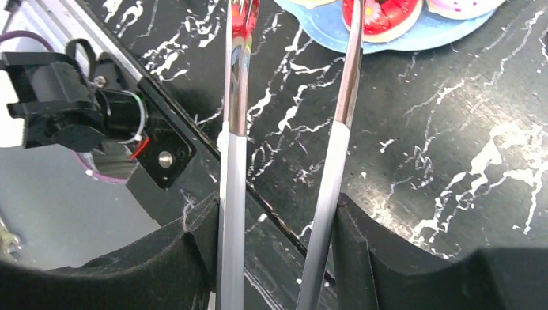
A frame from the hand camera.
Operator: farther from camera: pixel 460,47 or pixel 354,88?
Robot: Pixel 460,47
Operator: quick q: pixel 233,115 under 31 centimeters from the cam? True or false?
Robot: True
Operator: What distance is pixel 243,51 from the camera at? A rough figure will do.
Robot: About 15 centimeters
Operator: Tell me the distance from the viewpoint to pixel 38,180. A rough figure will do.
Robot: About 55 centimeters
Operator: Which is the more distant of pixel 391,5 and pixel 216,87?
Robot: Pixel 216,87
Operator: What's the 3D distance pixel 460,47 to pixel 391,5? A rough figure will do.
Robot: About 7 centimeters
